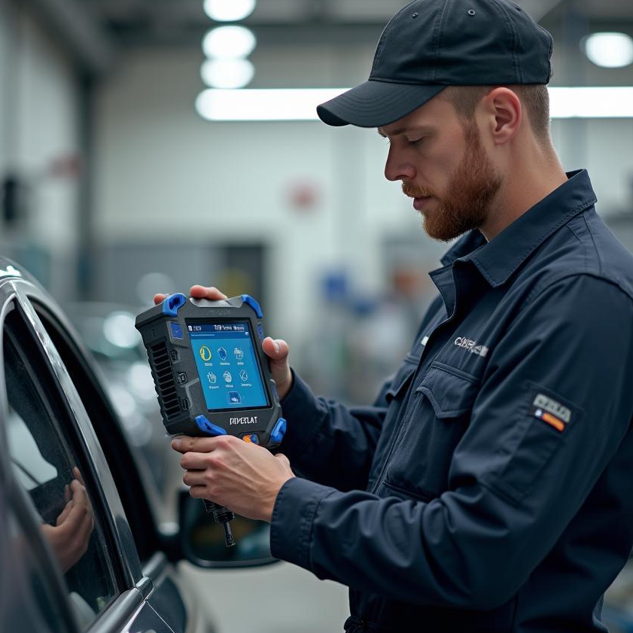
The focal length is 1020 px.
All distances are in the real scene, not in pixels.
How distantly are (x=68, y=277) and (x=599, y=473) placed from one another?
14138 millimetres

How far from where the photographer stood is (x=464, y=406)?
4.73ft

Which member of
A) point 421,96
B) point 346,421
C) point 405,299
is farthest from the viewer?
point 405,299

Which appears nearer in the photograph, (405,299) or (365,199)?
(405,299)

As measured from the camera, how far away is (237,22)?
14.8 m

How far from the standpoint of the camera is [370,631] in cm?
154

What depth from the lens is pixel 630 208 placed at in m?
4.93

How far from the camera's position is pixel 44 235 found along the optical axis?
45.3 feet

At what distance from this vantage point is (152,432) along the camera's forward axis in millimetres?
7692

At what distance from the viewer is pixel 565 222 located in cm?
151

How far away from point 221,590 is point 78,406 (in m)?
4.90

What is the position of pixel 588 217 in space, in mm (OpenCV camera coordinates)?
(406, -147, 1525)

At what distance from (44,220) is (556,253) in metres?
13.3

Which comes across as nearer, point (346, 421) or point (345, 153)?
point (346, 421)

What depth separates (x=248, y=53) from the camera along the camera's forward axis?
15.5 metres

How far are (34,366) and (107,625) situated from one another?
17.8 inches

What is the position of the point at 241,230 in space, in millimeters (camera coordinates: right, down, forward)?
(-1264, -1440, 17066)

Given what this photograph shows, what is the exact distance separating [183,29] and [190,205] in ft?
9.60

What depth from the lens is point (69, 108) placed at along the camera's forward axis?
51.9ft

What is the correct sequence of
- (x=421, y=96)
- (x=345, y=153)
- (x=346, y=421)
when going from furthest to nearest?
(x=345, y=153), (x=346, y=421), (x=421, y=96)

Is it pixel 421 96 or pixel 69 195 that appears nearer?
pixel 421 96

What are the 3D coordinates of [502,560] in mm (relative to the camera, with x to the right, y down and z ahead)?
(235, 308, 1281)

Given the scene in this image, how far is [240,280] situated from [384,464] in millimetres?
15414
